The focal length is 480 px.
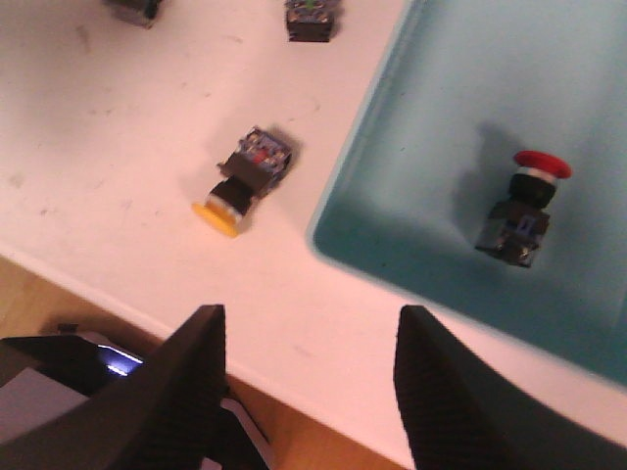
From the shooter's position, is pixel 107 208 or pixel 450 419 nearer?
pixel 450 419

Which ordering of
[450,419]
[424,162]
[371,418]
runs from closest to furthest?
1. [450,419]
2. [371,418]
3. [424,162]

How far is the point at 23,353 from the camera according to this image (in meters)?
0.89

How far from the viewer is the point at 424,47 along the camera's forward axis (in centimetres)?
38.3

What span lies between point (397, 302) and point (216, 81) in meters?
0.22

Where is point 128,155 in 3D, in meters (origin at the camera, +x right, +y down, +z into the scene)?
(-0.138, -0.052, 0.368)

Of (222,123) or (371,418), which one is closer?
(371,418)

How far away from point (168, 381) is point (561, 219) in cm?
35.6

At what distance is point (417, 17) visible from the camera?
0.38 meters

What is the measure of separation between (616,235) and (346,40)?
0.832ft

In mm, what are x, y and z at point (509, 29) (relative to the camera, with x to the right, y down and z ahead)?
(159, -154, 387)

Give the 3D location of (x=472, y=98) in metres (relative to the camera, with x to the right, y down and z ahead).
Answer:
(0.126, -0.097, 0.378)

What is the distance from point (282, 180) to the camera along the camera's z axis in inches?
14.49

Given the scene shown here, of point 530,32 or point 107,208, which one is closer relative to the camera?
point 107,208

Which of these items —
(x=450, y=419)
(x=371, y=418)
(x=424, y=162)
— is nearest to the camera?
(x=450, y=419)

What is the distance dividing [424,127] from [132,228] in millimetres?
234

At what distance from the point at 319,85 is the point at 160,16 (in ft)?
0.45

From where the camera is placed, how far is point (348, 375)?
1.144 ft

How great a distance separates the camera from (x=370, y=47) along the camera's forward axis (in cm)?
38.7

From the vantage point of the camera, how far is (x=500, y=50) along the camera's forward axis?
38.4 cm

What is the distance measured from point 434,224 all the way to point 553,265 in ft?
0.30

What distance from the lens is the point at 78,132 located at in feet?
1.21

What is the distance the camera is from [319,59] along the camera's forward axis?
0.38 meters
